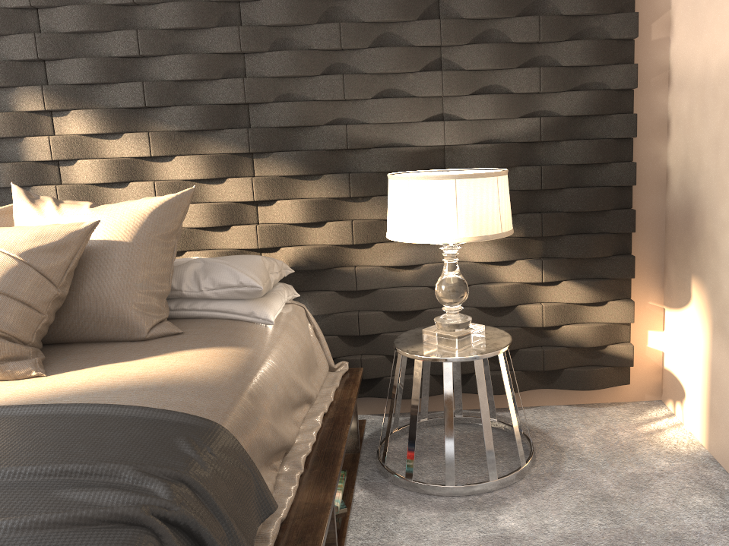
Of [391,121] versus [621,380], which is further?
[621,380]

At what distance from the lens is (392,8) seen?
2641 millimetres

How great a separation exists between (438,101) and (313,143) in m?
0.55

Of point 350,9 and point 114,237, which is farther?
point 350,9

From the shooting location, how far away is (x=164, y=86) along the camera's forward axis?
278 cm

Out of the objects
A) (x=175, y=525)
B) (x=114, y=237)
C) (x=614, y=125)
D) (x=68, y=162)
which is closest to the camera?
(x=175, y=525)

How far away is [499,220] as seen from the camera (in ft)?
7.38

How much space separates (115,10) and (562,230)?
2.01 metres

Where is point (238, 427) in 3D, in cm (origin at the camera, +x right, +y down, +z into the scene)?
(-31, 39, 172)

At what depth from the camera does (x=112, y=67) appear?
9.13ft

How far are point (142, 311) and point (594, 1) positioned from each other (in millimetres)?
2051

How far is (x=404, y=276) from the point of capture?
2.89m

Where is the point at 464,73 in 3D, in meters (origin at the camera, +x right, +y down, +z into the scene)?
(0.41, -0.81, 2.69)

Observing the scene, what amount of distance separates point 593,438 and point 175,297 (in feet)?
5.61

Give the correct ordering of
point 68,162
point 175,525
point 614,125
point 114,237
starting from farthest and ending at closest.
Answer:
point 68,162
point 614,125
point 114,237
point 175,525

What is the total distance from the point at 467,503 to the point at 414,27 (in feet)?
5.98

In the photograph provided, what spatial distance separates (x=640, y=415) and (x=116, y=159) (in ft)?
8.07

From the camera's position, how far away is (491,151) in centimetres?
272

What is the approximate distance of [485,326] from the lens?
266cm

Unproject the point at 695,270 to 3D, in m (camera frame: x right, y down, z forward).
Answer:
(1.29, -0.01, 2.51)

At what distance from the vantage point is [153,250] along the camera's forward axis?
229cm

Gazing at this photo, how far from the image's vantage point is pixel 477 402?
3027mm

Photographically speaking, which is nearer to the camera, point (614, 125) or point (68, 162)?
point (614, 125)
